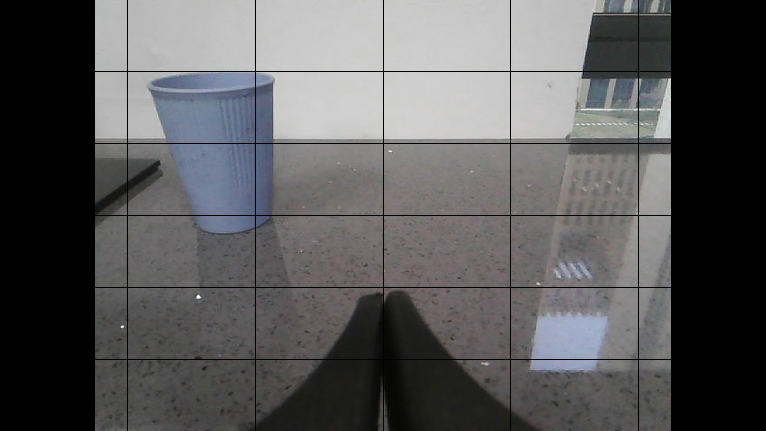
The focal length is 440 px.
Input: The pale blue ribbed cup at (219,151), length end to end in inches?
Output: 5 inches.
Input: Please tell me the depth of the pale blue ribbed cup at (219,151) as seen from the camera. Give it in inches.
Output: 12 inches.
